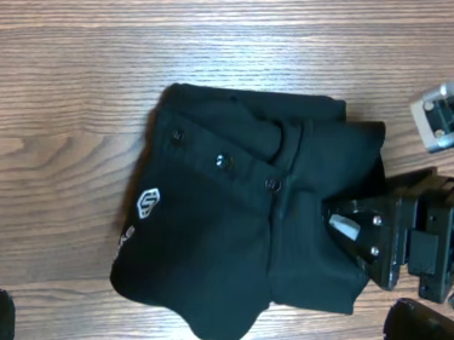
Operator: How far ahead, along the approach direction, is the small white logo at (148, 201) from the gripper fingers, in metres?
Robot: 0.186 metres
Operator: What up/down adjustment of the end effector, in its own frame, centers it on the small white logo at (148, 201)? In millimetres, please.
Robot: 78 millimetres down
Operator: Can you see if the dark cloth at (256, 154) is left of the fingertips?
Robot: nope
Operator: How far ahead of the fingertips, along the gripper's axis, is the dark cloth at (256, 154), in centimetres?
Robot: 19.1 centimetres
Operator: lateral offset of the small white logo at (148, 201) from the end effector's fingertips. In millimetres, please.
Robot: 41 millimetres left
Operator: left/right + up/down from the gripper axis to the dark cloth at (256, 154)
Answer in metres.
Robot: 0.039 metres right / 0.041 metres down
